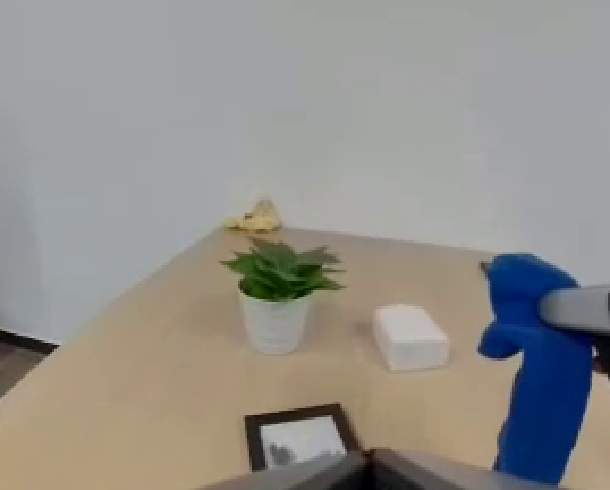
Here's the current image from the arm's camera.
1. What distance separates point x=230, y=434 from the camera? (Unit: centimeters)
Approximately 33.1 centimeters.
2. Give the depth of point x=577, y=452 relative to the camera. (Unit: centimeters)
Approximately 27.5 centimeters.
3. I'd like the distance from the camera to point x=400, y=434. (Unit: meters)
Approximately 0.332 meters.
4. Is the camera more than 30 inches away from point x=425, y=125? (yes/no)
Yes.
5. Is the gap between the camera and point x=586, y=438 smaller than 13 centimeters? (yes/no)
No.
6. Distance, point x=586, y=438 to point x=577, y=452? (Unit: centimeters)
Approximately 3.6 centimeters.
